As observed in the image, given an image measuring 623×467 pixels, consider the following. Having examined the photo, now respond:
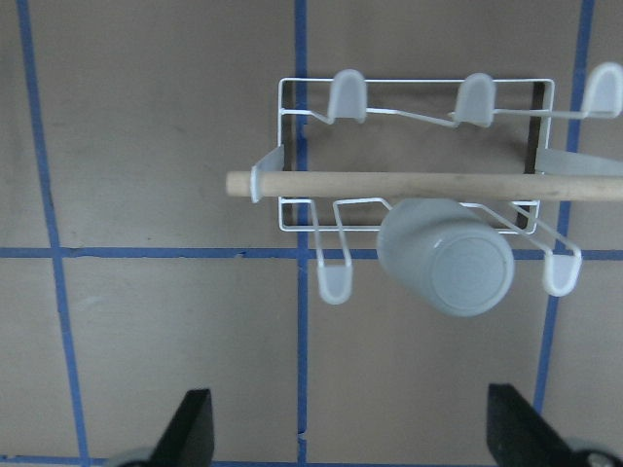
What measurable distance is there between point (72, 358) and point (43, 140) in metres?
0.220

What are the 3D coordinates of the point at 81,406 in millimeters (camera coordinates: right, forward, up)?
(-246, 477, -183)

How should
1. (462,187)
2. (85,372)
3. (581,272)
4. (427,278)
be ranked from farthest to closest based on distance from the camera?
(85,372) > (581,272) > (427,278) > (462,187)

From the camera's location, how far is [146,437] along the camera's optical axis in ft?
1.586

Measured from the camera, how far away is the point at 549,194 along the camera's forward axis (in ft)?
0.765

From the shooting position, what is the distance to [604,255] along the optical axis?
16.50 inches

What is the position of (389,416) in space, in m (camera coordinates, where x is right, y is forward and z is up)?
(0.079, 0.467, -0.189)

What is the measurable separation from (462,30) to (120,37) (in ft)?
0.957

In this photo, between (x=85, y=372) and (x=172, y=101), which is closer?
(x=172, y=101)

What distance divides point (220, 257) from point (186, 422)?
316 millimetres

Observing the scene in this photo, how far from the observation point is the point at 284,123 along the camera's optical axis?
0.400m

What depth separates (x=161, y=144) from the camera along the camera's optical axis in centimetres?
40.9

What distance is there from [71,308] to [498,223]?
0.421 meters

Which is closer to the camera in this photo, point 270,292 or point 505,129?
point 505,129

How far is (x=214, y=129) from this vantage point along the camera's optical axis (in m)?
0.405

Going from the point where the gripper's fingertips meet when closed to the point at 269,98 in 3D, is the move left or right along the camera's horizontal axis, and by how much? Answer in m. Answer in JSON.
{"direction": "left", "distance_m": 0.051}

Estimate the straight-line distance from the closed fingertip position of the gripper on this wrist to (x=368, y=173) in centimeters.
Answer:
12.1

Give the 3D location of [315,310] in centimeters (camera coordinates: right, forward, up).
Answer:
(0.2, 44.3, -7.6)

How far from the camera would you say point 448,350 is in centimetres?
44.7

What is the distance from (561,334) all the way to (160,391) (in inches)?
15.99

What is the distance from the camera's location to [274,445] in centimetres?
48.0

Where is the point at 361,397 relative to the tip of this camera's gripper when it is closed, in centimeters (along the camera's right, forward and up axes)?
(3.7, 30.3, -11.0)

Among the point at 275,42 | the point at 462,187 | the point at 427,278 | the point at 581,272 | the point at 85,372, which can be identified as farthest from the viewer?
the point at 85,372

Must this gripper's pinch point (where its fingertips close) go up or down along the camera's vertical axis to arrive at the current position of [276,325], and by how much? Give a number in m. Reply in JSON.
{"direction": "down", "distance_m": 0.033}

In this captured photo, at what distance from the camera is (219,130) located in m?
0.405

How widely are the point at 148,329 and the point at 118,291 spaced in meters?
0.048

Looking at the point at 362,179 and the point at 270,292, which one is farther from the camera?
the point at 270,292
